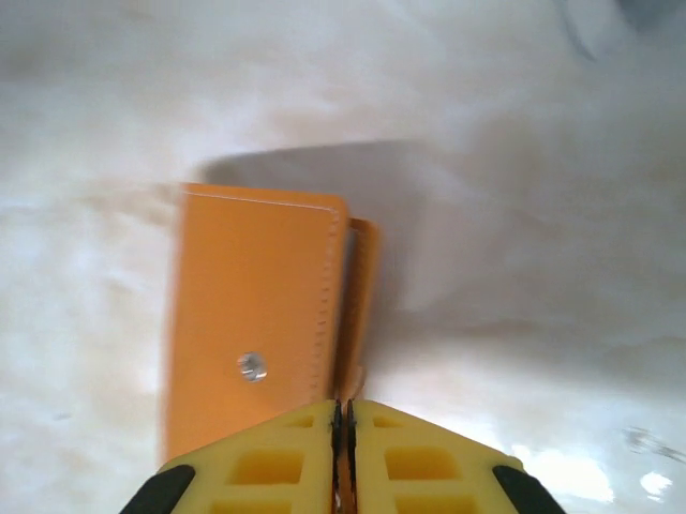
| up/down move to align with the stitched orange-tan card holder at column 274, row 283 (tool frame) (centimeters; count up as positive) | +1.7 |
| camera range to the stitched orange-tan card holder (centimeters) | 11.6 |
| the stitched orange-tan card holder lateral position vs fingertips (centimeters; use signs: + is right) | -1.9 |
